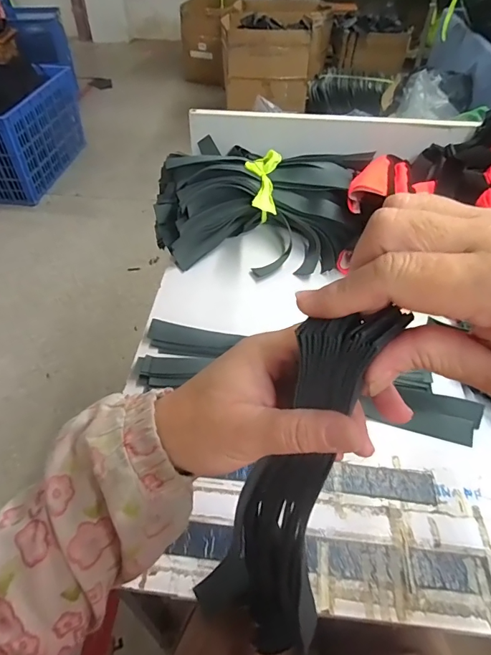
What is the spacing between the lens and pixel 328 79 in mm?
2499

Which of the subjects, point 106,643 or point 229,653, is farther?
point 106,643

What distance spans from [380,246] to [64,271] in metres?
1.925

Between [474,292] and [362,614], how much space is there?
473mm

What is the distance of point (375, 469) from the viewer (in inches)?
23.10

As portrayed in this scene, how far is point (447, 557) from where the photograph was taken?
1.724 ft

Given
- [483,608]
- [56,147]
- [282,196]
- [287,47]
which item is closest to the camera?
[483,608]

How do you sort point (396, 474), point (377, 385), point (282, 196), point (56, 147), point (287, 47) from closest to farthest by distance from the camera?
1. point (377, 385)
2. point (396, 474)
3. point (282, 196)
4. point (287, 47)
5. point (56, 147)

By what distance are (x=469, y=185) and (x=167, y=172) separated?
617mm

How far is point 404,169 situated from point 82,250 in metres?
1.577

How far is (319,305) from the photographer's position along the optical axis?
179 mm

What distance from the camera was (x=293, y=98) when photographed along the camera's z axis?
7.544 ft

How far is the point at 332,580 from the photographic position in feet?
1.665

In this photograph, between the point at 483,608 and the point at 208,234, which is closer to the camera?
the point at 483,608

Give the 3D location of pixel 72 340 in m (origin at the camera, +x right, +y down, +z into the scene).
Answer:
(-0.674, 0.045, 1.634)

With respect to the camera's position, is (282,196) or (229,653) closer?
(229,653)

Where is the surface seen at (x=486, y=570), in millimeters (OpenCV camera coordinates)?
(281, 281, 517)

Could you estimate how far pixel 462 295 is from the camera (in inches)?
5.84

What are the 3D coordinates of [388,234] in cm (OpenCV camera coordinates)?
(5.7, -3.7, 16.5)

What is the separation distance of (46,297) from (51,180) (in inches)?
35.48

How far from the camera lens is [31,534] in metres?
0.241

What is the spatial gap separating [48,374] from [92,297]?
38.7 cm

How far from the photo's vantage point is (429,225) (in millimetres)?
160
